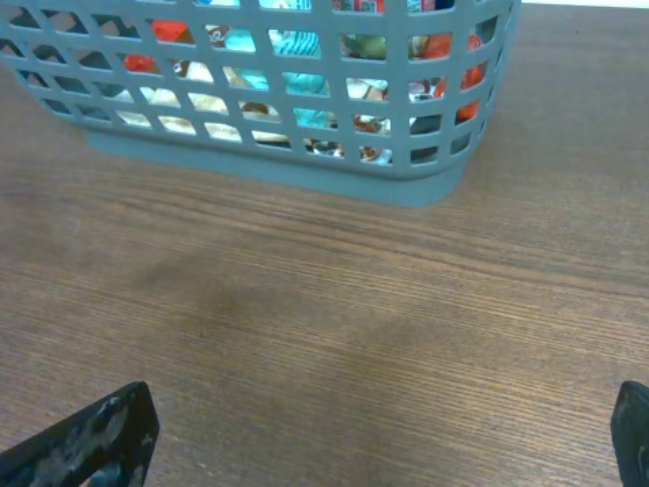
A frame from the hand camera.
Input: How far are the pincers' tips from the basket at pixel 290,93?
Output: 0.202 m from the fingertips.
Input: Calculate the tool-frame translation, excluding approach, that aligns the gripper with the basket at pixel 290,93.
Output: It's 0.056 m to the left and 0.045 m up.
